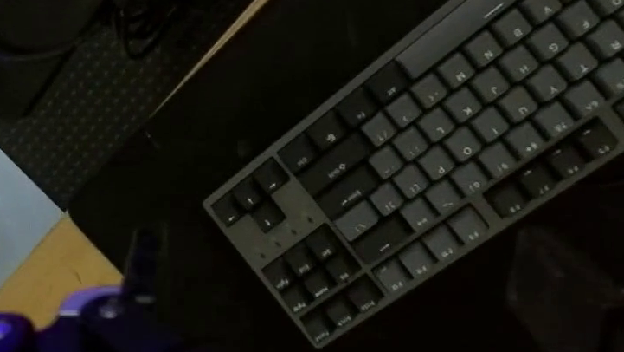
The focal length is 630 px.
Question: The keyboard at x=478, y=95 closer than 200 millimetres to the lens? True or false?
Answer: false

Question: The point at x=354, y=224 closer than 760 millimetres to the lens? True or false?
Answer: true

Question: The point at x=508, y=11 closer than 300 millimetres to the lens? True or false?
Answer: false

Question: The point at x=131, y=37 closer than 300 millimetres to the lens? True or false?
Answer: false

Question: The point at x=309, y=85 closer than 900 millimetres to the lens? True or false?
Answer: true

